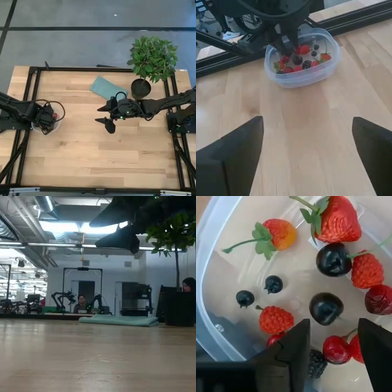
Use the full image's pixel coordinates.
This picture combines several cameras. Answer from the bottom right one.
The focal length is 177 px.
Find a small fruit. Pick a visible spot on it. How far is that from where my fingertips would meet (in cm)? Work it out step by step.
Where the fingertips would meet: at (330, 326), depth ≈ 11.0 cm
Small fruit: at (325, 307), depth ≈ 13.6 cm
Forward = object depth - fingertip depth = 13.6 - 11.0 = 2.6 cm
Right of the fingertips ≈ -0.1 cm
Down from the fingertips ≈ -1.0 cm
Distance = √(forward² + right² + down²) = √(2.6² + (-0.1)² + (-1.0)²) = 2.8 cm
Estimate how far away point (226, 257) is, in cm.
16.1
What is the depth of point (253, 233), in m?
0.14
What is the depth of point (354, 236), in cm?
12.2
